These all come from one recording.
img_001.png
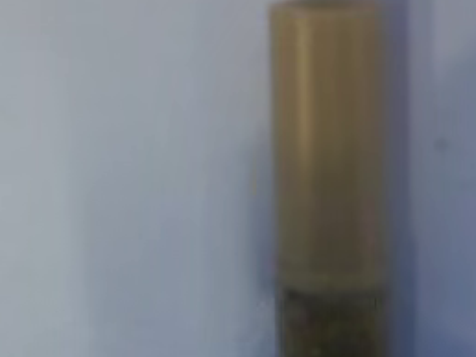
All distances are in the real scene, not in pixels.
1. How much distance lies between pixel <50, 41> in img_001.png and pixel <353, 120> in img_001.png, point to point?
3.6 cm.
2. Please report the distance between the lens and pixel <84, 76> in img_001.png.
11.2 cm.
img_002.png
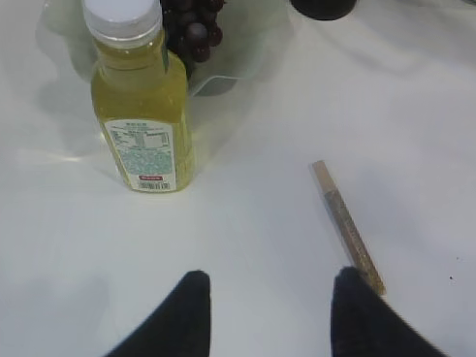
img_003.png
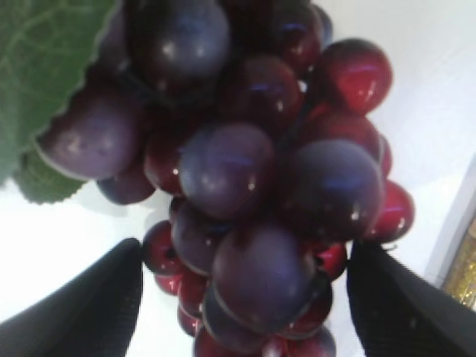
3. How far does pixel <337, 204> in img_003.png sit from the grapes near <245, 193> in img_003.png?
1.7 cm.
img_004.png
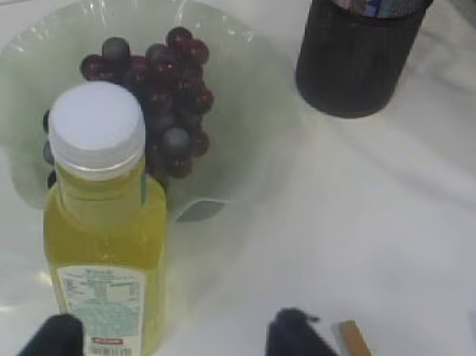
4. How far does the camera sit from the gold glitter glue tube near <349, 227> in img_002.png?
41.1 cm.
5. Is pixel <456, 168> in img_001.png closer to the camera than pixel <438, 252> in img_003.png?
Yes.
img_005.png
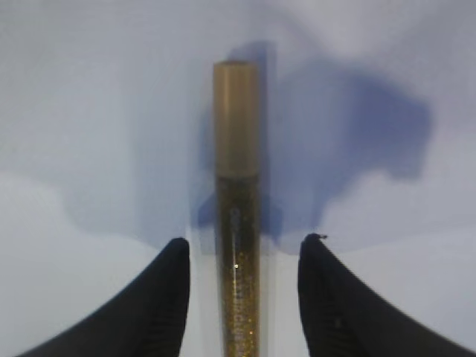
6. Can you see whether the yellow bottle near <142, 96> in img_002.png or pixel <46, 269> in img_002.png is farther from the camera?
Pixel <46, 269> in img_002.png.
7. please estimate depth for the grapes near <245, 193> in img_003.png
6.8 cm.
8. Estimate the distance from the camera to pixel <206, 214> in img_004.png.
50.6 cm.
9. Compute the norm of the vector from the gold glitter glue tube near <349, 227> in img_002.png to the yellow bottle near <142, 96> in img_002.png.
21.2 cm.
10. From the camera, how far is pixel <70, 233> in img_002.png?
40.9 cm.
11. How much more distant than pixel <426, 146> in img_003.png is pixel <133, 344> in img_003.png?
2.3 cm.
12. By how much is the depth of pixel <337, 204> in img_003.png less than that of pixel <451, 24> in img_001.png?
3.5 cm.
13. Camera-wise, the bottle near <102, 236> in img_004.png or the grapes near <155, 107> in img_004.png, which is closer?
The bottle.
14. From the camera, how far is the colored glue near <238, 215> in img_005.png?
11.5 cm.
